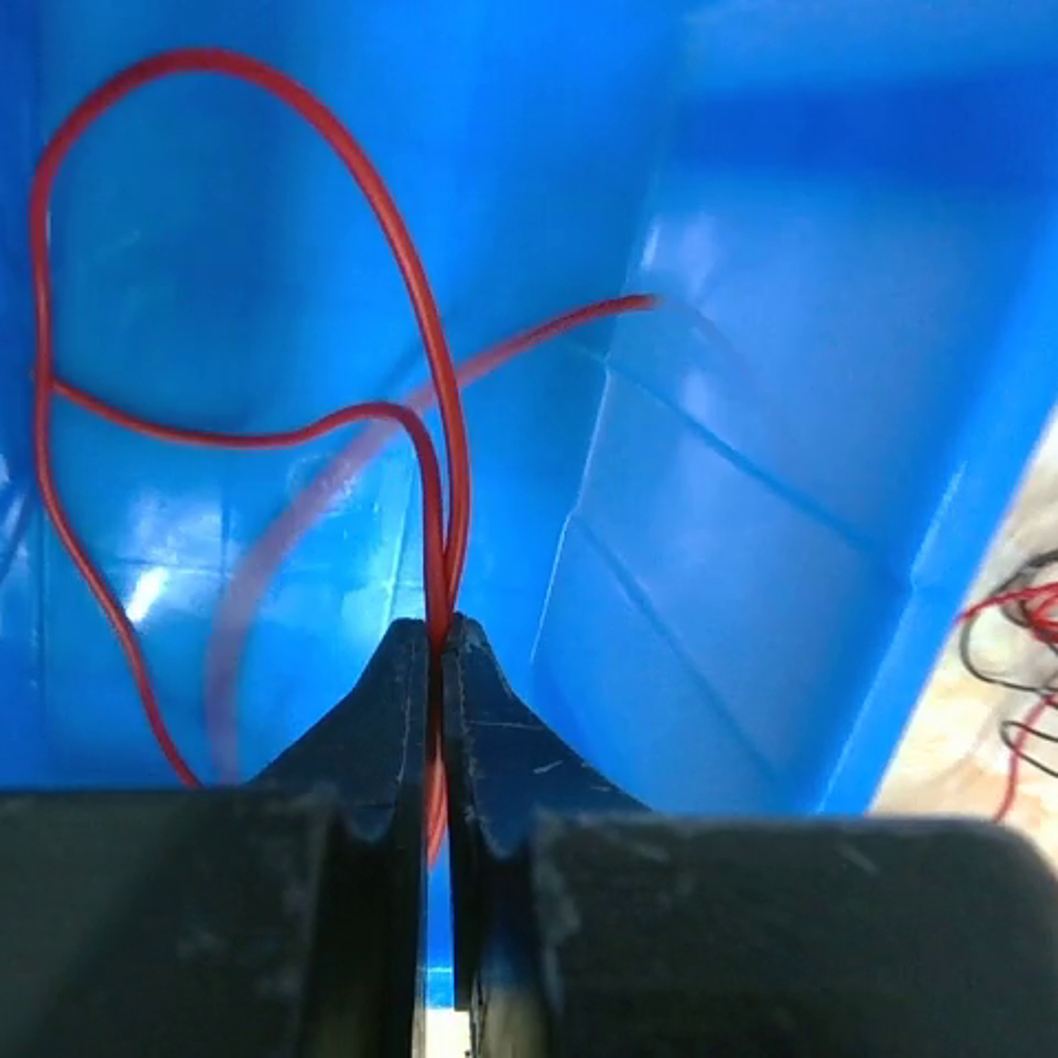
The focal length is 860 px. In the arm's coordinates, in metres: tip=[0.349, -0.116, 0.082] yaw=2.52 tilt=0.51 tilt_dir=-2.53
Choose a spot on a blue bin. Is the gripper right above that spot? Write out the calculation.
Blue bin: at (776, 441)
Where the gripper would land: (392, 504)
Gap right in the image ≈ 0.054 m
Gap up in the image ≈ 0.035 m
Image right, in the arm's axes = (cos(yaw), sin(yaw)) = (cos(2.52), sin(2.52)) = (-0.813, 0.582)
Image up, in the arm's axes = (-sin(yaw), cos(yaw)) = (-0.582, -0.813)
Move = gap right × image right + gap up × image up = 0.054 × (-0.813, 0.582) + 0.035 × (-0.582, -0.813) = (-0.064, 0.003) m
Goal = tip + move = (0.349, -0.116) + (-0.064, 0.003) = (0.285, -0.113) m
Length of the move = √((-0.064)² + 0.003²) = 0.064 m
Lined up (within 0.02 m)? 0.064 ≥ 0.02, so no
